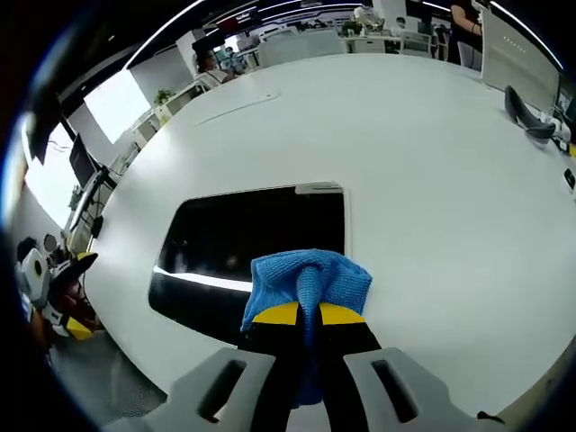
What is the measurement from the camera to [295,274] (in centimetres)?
11.1

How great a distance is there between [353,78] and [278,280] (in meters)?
0.511

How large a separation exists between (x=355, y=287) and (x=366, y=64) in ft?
2.335

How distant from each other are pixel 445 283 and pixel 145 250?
37.5 centimetres

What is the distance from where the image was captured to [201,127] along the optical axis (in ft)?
1.421

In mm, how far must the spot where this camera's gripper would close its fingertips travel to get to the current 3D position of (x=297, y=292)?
24

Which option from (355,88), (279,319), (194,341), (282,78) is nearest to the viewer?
(279,319)

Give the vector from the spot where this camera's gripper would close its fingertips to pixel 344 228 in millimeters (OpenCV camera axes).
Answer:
(27, -47, 28)

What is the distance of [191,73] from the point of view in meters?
2.828

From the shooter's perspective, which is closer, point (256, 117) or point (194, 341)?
point (194, 341)

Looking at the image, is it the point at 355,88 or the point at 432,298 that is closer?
the point at 432,298

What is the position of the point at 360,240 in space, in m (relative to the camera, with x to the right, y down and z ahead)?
(0.052, 0.018, 0.152)

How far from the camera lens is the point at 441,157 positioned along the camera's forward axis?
0.578ft

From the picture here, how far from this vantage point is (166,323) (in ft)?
0.491

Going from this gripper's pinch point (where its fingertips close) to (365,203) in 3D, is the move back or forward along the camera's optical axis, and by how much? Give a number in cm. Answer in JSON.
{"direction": "forward", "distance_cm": 4.2}

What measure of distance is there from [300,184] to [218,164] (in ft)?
0.541

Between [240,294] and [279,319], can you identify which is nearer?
[279,319]

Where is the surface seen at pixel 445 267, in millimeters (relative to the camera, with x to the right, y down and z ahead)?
(123, 41, 117)

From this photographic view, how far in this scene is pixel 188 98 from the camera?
3.025 m

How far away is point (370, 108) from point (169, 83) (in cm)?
522.0

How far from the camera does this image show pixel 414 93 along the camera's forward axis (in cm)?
28.4

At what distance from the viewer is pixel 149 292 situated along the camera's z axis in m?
0.171

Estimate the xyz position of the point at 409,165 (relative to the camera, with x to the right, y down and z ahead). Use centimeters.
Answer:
(12.7, -6.1, 18.1)

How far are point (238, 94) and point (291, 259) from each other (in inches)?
25.19

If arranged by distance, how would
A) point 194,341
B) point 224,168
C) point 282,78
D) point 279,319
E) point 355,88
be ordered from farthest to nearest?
point 282,78 > point 355,88 > point 224,168 > point 194,341 > point 279,319

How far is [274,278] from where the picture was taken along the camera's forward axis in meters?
0.111

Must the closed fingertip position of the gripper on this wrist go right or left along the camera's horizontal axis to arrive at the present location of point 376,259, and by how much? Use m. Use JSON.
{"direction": "right", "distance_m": 0.051}
